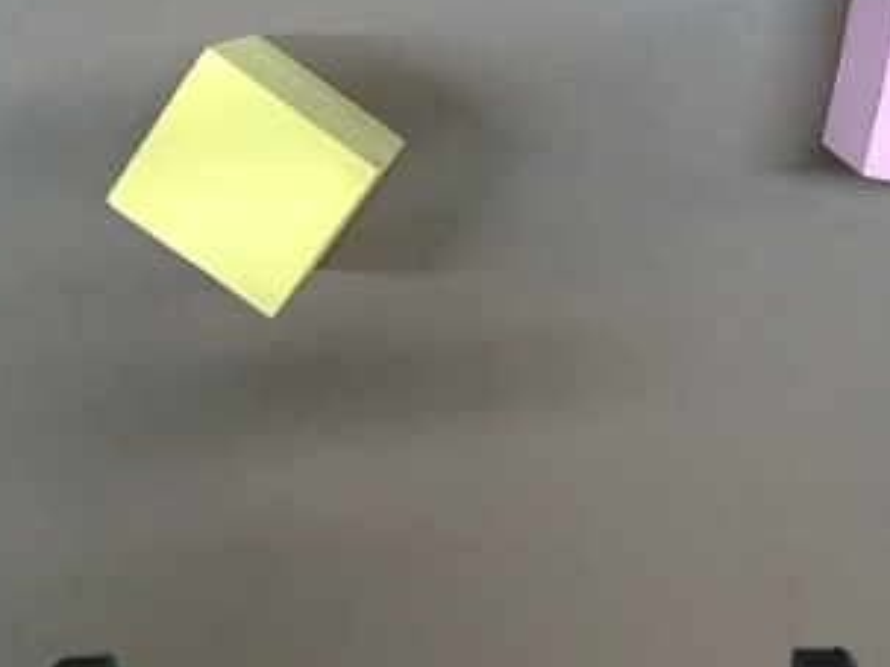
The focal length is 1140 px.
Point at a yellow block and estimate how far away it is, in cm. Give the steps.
Pixel: (257, 166)
Endpoints: (165, 106), (339, 231)
Size in the image = √((339 − 165)² + (231 − 106)²) = 214 px
True size ≈ 6.4 cm
Distance = focal length × true size ÷ size in the image = 1140 × 6.4 ÷ 214 = 34.1 cm
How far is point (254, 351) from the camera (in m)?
0.42
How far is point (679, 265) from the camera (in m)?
0.41
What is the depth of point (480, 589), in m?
0.44
